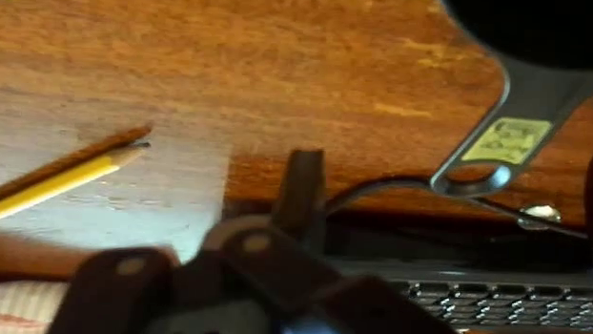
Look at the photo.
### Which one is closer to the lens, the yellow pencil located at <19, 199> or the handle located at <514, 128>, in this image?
The handle

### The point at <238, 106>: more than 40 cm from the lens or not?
No

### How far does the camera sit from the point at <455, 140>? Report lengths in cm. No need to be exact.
25 cm

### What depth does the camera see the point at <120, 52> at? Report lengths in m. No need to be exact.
0.21 m

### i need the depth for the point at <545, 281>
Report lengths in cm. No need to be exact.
31 cm

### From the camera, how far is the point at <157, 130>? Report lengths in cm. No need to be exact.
25 cm

